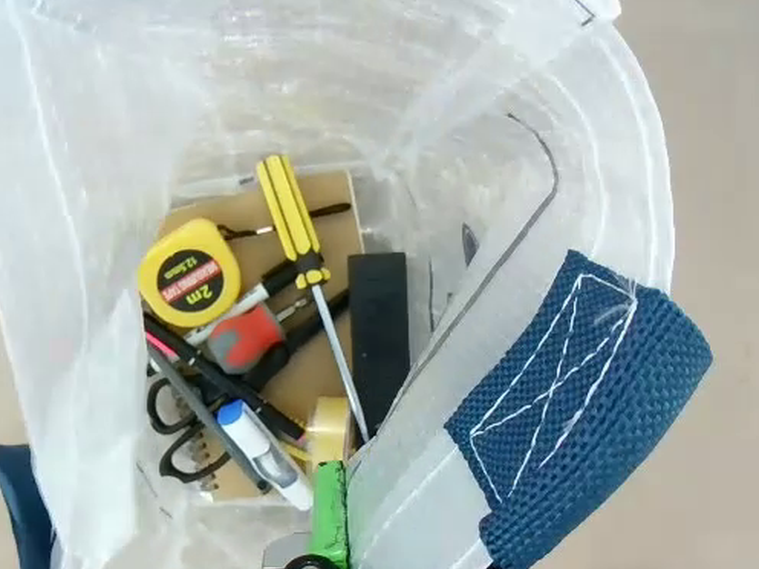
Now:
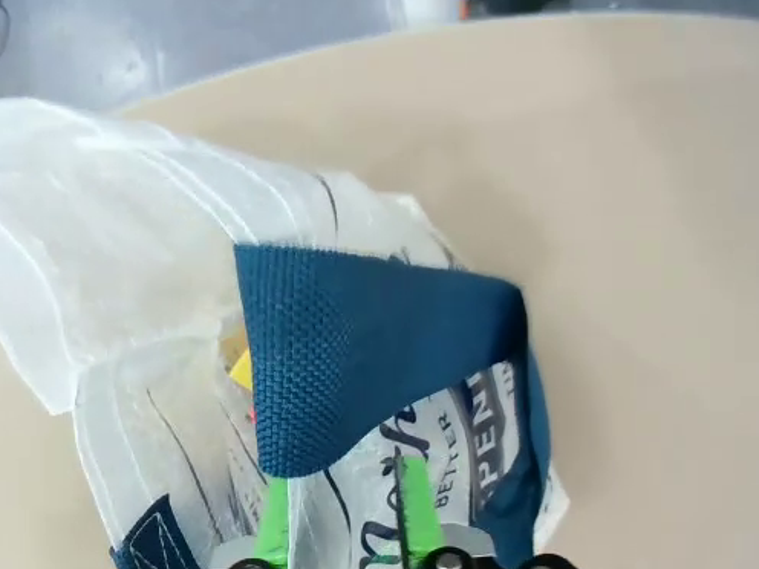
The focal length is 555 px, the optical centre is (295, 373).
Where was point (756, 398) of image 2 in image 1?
hidden
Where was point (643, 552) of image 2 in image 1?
hidden
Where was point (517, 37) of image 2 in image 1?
out of view
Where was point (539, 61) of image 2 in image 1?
out of view
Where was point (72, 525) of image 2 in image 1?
out of view
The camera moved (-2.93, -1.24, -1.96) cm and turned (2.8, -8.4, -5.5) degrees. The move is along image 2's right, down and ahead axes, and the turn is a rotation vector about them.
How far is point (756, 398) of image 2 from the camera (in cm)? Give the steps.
In image 1: hidden, so can't triangulate
Depth by eye ≈ 31.1 cm
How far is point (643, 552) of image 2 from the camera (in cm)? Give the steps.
In image 1: hidden, so can't triangulate
Depth by eye ≈ 36.4 cm
